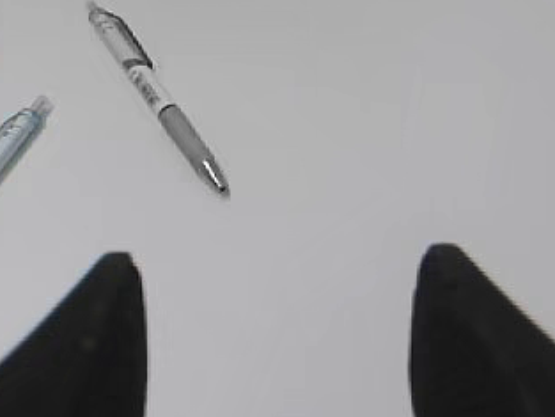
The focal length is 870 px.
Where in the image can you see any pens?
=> [158, 98]
